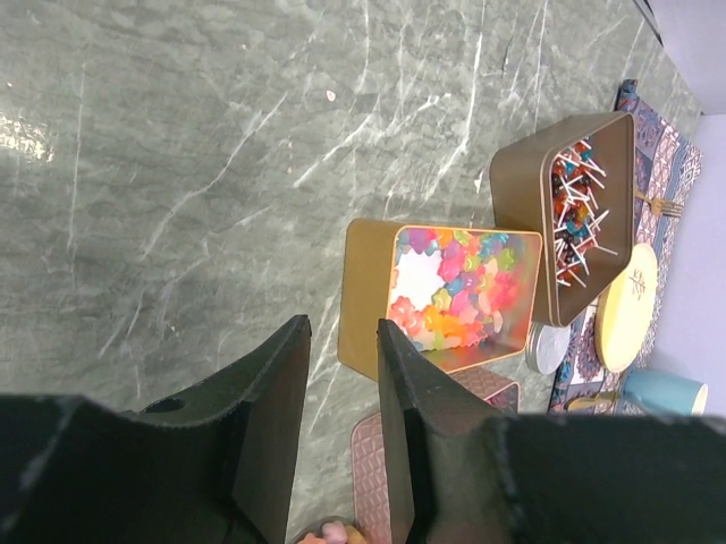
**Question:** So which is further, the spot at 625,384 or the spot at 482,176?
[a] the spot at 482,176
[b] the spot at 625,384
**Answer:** b

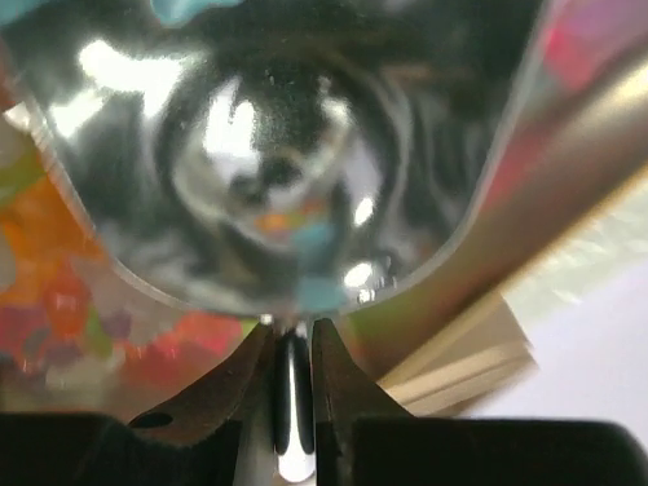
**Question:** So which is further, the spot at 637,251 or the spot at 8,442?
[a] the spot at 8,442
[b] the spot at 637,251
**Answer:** b

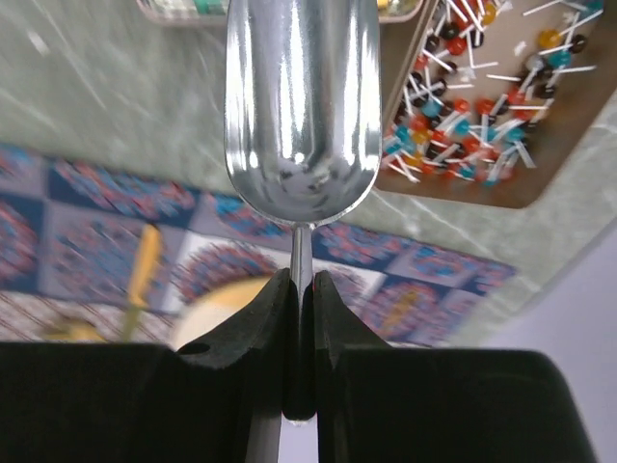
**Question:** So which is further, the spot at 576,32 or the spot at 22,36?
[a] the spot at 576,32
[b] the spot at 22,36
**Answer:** a

